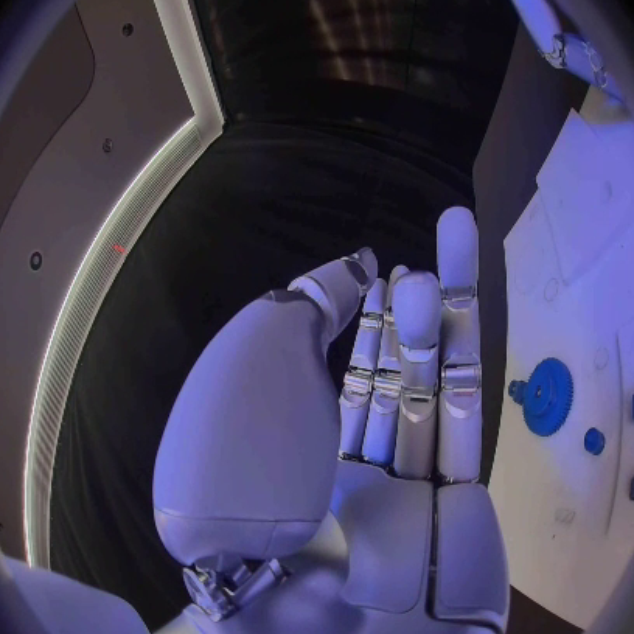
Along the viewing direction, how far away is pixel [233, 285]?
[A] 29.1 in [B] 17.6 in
A
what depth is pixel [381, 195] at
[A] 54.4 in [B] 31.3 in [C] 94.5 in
B
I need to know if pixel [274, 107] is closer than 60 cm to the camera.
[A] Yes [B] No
B
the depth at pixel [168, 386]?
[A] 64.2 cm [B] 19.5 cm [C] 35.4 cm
A
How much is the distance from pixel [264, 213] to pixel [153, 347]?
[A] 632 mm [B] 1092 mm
A
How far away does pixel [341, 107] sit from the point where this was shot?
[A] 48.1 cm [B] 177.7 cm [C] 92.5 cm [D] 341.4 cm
C
